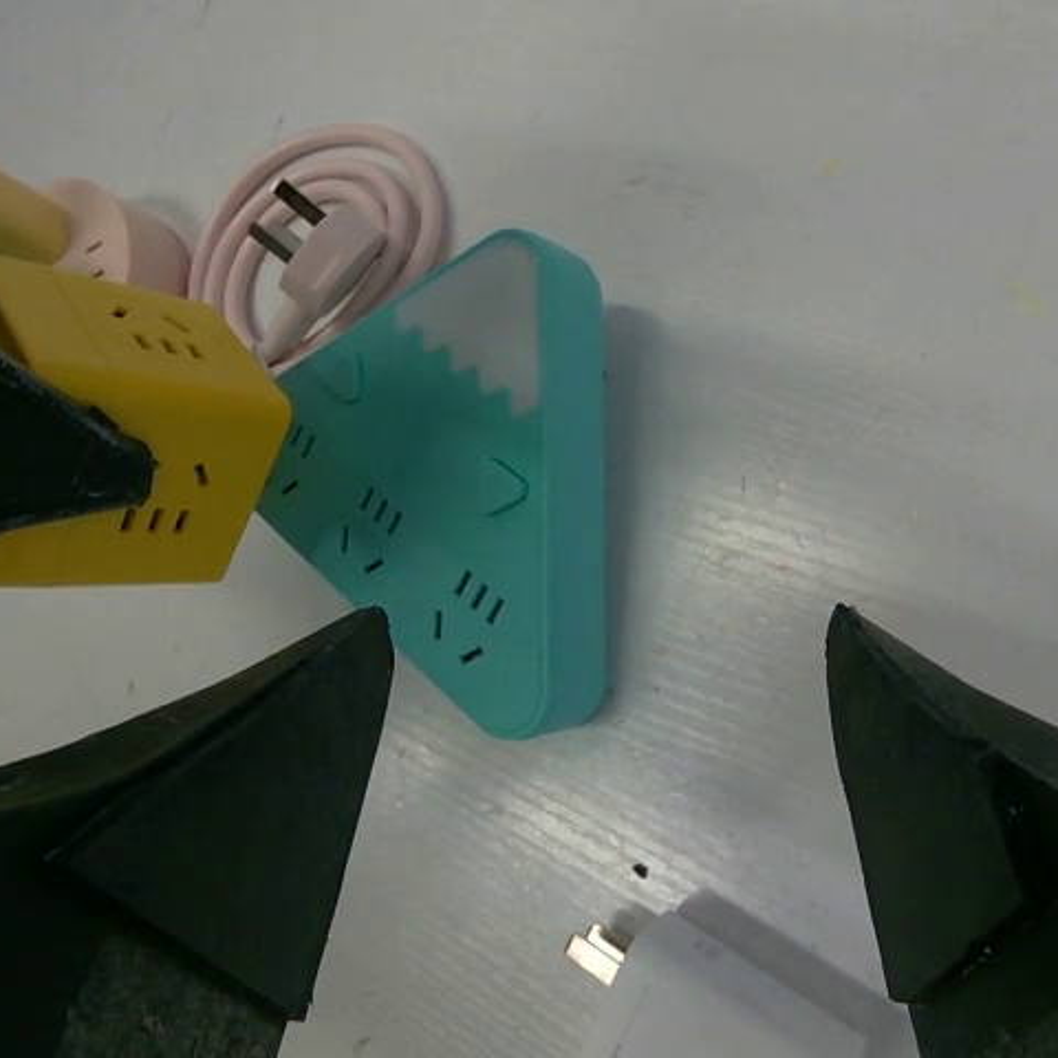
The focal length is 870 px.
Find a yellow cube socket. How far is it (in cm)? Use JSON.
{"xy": [148, 358], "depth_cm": 19.9}
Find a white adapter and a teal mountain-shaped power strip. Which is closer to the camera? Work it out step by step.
White adapter: at (688, 997), depth ≈ 19.2 cm
Teal mountain-shaped power strip: at (437, 472), depth ≈ 23.5 cm
Comparison: 19.2 < 23.5
Answer: white adapter
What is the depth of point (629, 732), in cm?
24.1
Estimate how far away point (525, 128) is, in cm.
29.8
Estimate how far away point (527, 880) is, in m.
0.242
